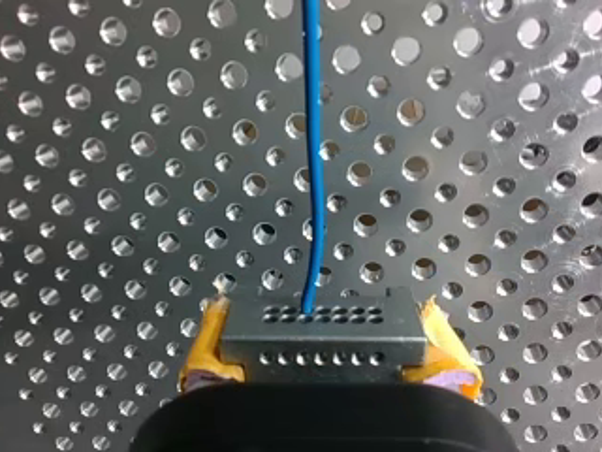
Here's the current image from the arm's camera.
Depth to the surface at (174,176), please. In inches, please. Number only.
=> 8.7
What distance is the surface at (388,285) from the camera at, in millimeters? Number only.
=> 223
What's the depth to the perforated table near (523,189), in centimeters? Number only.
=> 20.1
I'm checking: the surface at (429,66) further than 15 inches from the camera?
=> No.
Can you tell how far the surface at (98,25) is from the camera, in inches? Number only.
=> 8.0
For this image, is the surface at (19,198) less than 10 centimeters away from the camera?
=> No.
